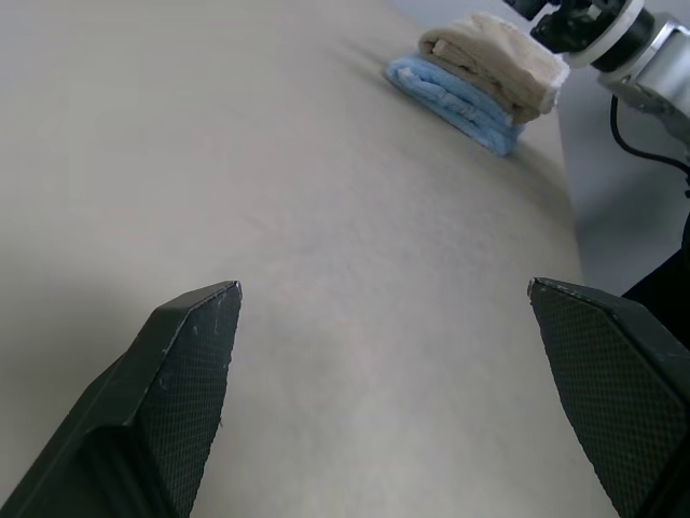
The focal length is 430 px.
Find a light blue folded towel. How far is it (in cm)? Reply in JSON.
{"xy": [453, 95], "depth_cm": 42.5}
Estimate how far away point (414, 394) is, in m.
0.19
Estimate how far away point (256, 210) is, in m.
0.23
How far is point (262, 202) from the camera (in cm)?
23.6
